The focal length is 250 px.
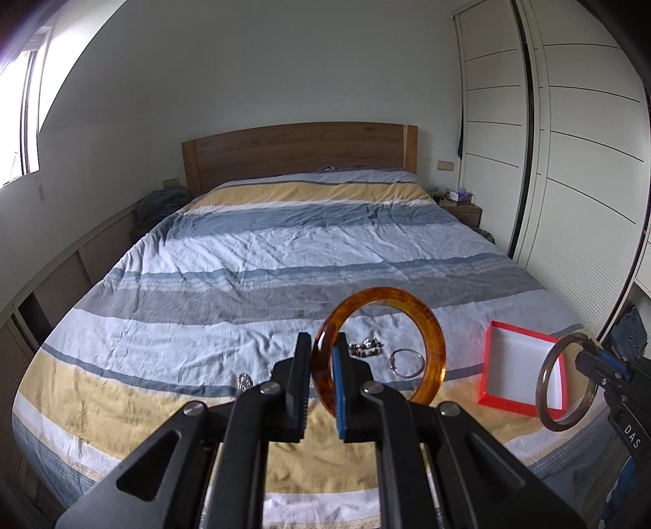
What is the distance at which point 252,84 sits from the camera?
1.44 metres

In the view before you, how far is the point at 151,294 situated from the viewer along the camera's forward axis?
2.131 ft

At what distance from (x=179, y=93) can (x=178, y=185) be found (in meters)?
0.81

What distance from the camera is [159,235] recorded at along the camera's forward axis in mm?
1059

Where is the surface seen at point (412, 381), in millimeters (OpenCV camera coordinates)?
(167, 198, 410)

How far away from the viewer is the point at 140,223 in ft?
5.17

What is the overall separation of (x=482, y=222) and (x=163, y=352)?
2156mm

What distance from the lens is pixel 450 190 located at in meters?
2.00

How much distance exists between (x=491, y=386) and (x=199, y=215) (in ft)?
4.91

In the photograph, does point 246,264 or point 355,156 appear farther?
point 355,156

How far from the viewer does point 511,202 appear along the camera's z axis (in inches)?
52.25

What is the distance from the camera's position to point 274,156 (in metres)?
1.71

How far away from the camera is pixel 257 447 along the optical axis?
5.2cm

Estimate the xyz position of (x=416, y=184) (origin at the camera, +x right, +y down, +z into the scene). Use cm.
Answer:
(63.5, -60.4, 152.9)

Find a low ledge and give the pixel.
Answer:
(61,269)

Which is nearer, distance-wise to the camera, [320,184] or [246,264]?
[246,264]

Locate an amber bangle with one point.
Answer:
(435,346)

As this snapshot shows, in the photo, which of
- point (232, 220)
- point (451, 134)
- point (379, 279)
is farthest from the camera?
point (451, 134)

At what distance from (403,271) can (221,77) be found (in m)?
1.93
